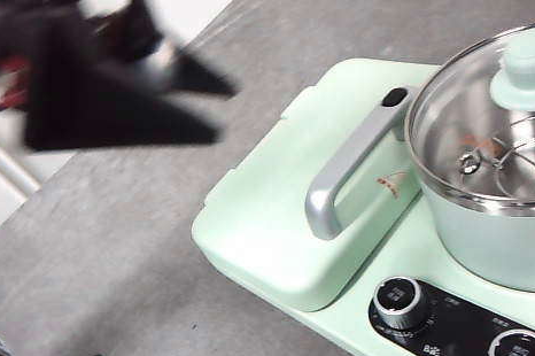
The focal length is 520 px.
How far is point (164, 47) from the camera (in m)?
0.32
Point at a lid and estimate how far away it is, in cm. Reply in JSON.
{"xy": [519, 124], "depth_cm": 35.7}
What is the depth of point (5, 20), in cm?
25.8
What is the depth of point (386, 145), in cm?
41.3
